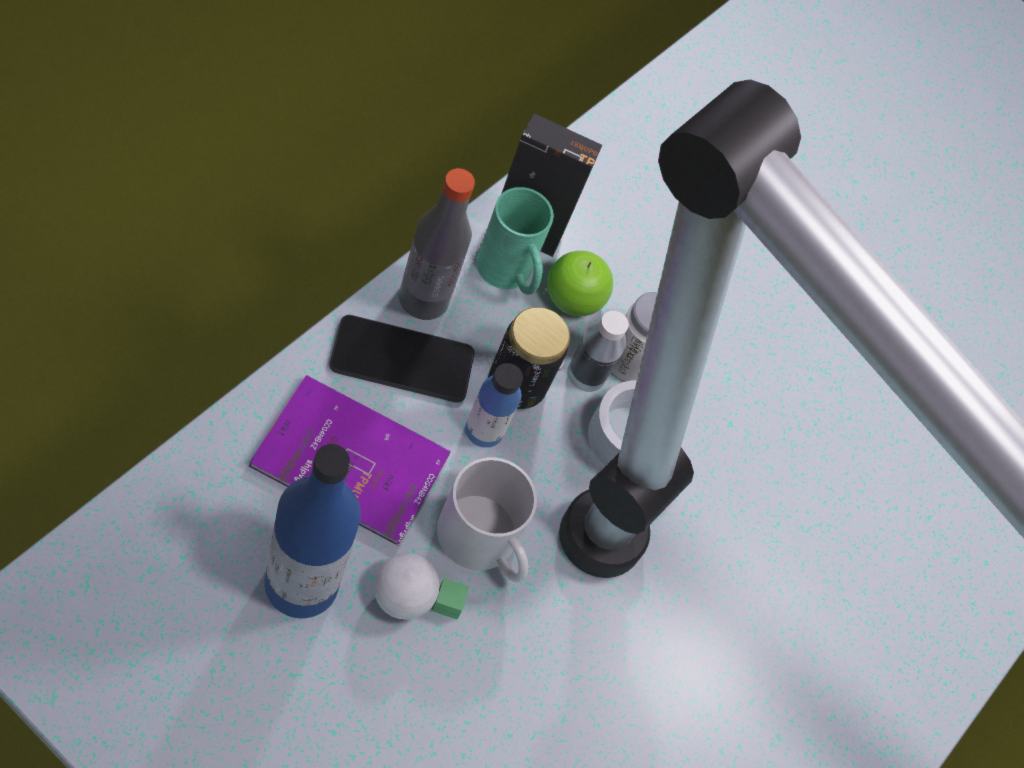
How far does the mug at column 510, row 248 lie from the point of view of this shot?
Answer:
Depth: 1.59 meters.
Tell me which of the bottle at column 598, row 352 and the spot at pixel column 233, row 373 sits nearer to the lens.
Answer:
The bottle at column 598, row 352, by the look of it.
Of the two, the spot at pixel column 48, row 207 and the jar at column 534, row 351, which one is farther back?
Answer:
The spot at pixel column 48, row 207, I'd say.
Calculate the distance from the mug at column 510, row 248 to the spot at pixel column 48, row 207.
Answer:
Roughly 1.36 meters.
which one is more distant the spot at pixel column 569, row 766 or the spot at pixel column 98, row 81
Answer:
the spot at pixel column 98, row 81
